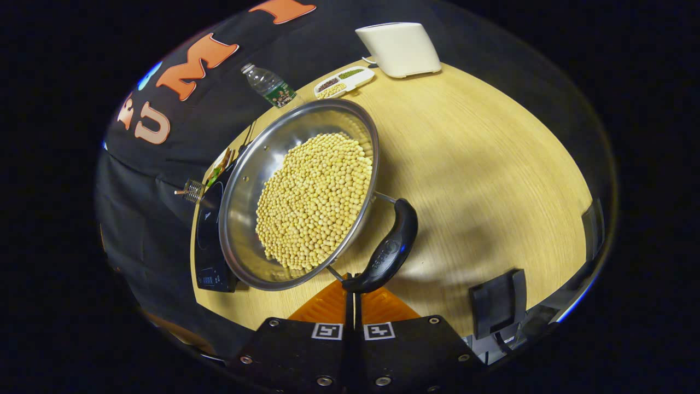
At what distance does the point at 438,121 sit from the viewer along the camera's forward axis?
180 millimetres

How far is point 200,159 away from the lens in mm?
712

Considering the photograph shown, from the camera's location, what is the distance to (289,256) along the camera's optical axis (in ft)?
0.67

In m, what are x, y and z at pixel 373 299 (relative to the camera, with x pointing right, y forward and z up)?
(0.018, 0.102, -0.061)

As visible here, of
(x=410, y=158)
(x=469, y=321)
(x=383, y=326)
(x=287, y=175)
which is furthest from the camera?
(x=287, y=175)

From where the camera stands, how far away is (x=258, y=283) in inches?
6.26

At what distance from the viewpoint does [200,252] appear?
31.7cm

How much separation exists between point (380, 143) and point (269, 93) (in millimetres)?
260

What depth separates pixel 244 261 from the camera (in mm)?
203

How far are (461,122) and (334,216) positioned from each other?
0.677 ft

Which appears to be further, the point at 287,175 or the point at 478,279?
the point at 287,175

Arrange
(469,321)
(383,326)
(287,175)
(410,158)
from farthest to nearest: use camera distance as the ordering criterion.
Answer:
(287,175)
(410,158)
(469,321)
(383,326)

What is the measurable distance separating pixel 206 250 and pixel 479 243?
1.509 feet

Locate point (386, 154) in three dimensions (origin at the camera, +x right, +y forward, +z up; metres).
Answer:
(0.049, 0.202, 0.081)

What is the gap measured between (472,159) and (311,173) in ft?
0.64

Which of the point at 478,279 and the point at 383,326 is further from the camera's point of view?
the point at 478,279

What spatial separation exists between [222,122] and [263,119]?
10.64 inches

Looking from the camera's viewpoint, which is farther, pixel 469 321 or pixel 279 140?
pixel 279 140

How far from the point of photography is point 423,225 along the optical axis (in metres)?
0.16

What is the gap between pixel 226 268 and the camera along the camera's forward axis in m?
0.24

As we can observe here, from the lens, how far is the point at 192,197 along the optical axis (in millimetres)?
524

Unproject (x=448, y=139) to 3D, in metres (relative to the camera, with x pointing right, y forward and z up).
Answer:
(0.118, 0.167, 0.097)

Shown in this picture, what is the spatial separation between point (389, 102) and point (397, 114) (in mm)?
45
